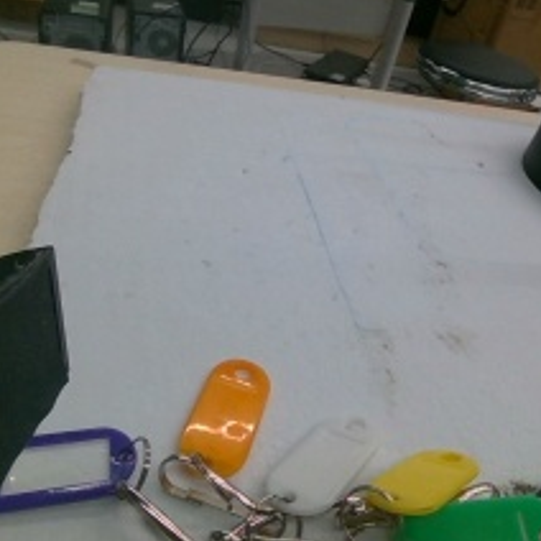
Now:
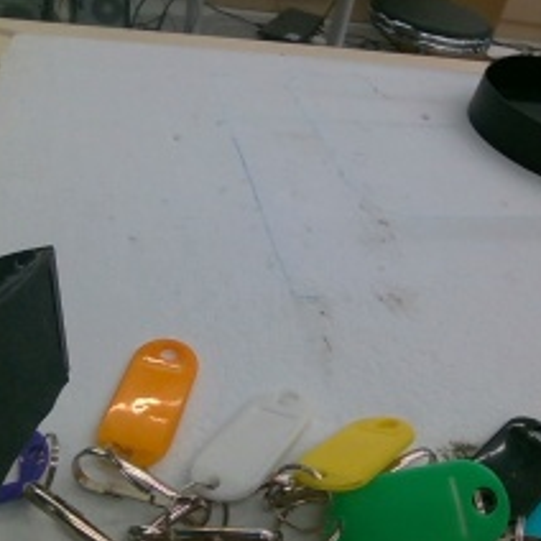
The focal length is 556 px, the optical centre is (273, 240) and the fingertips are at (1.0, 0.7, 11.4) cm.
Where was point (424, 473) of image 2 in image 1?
[492, 505]
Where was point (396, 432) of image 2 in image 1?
[460, 465]
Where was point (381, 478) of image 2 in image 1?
[451, 506]
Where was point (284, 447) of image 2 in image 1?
[353, 471]
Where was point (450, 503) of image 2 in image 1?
[517, 538]
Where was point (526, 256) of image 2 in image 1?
out of view
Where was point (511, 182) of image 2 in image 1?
out of view
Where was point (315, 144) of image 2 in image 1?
[375, 184]
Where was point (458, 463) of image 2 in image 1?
[524, 498]
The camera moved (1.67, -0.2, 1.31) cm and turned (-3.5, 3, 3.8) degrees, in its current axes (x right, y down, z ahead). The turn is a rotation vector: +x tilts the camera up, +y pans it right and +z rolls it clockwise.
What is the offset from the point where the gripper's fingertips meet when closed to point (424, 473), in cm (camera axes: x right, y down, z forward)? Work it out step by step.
In image 1: (492, 505)
Lens distortion: small
Without the rotation = (492, 505) rotated by (3.5, -3, -3.8) degrees = (469, 447)
Disparity in x = 469 - 424 = 45 px
Pixels from centre = 469 - 273 = 196 px
Depth = (focal length · move right - pixels from centre · move ahead) / disparity = (556 · 1.67 - 196 · 1.31) / 45 = (928.52 - 256.76) / 45 = 671.76 / 45 = 14.9 cm
Right of the camera = (x - centre x) · depth / focal length = (424 - 273) · 14.9 / 556 = 4.0 cm
Down from the camera = (y - centre y) · depth / focal length = (473 - 240) · 14.9 / 556 = 6.2 cm
Offset = (right, down, depth) - fingertips = (4.0, 6.2, 14.9) - (1.0, 0.7, 11.4) = (3.0, 5.5, 3.5) cm
If I closed now, would that point be between the fingertips? no
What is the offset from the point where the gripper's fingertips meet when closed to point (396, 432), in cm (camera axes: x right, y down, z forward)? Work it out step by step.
In image 1: (460, 465)
Lens distortion: small
Without the rotation = (460, 465) rotated by (3.5, -3, -3.8) degrees = (437, 412)
Disparity in x = 437 - 396 = 41 px
Pixels from centre = 437 - 273 = 164 px
Depth = (focal length · move right - pixels from centre · move ahead) / disparity = (556 · 1.67 - 164 · 1.31) / 41 = (928.52 - 214.84) / 41 = 713.68 / 41 = 17.4 cm
Right of the camera = (x - centre x) · depth / focal length = (396 - 273) · 17.4 / 556 = 3.8 cm
Down from the camera = (y - centre y) · depth / focal length = (432 - 240) · 17.4 / 556 = 6.0 cm
Offset = (right, down, depth) - fingertips = (3.8, 6.0, 17.4) - (1.0, 0.7, 11.4) = (2.8, 5.3, 6.0) cm
If I closed now, would that point be between the fingertips? no
